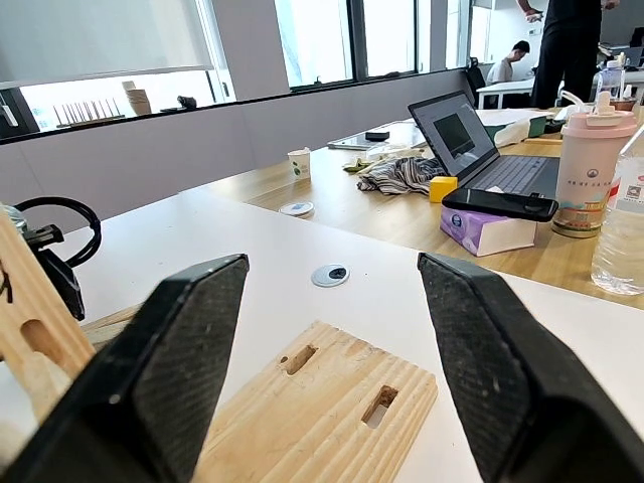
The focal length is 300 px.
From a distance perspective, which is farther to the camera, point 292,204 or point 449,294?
point 292,204

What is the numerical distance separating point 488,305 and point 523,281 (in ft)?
1.282

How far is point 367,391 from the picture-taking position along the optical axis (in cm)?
21.0

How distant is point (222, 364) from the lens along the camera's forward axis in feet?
0.274

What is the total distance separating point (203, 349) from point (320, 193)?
0.794 metres

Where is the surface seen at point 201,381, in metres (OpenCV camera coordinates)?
(-0.029, 0.030, 0.071)

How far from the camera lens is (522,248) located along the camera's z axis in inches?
19.21

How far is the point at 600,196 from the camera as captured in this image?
451 mm

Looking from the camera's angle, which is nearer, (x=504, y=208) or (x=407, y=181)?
(x=504, y=208)

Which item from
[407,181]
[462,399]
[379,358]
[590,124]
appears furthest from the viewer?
[407,181]

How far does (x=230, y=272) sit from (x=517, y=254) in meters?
0.506

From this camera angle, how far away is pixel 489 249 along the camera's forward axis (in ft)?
1.574

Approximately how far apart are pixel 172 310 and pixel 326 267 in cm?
42.8

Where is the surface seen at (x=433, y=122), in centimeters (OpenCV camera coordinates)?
(25.2, -31.1, 73.2)

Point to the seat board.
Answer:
[322, 413]

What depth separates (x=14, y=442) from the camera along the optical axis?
28.8 centimetres

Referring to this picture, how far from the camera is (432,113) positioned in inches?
29.15

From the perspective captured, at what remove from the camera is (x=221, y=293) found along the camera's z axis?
82mm
